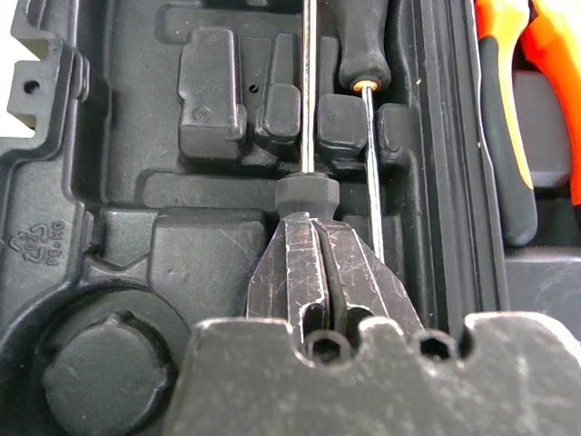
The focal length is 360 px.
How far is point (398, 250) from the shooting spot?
0.389ft

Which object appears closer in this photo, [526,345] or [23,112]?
[526,345]

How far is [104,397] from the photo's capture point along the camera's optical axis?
3.77 inches

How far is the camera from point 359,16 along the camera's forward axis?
13.2 cm

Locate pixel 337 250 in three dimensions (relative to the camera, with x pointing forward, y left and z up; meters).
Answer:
(0.074, -0.011, -0.007)

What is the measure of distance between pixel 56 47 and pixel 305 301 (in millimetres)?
114

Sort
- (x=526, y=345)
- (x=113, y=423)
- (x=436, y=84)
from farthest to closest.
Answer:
(x=436, y=84) > (x=113, y=423) > (x=526, y=345)

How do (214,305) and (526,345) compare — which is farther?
(214,305)

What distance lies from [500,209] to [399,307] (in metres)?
0.073

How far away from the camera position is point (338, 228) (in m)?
0.087

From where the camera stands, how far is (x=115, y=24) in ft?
0.455

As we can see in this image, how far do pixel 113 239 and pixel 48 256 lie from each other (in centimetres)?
1.8

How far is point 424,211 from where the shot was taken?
0.113m

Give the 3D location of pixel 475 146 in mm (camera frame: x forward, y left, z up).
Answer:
(115, -62, 23)

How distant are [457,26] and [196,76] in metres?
0.095

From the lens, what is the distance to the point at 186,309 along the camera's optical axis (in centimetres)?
9.9

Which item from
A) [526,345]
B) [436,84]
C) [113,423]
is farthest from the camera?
[436,84]

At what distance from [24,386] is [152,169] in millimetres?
73

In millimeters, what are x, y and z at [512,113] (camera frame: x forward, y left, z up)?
(124, -80, 36)

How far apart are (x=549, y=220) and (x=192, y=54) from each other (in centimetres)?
14.2

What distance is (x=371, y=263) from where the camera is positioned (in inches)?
2.82

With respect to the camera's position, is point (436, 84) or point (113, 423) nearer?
point (113, 423)

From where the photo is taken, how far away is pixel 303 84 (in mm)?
124
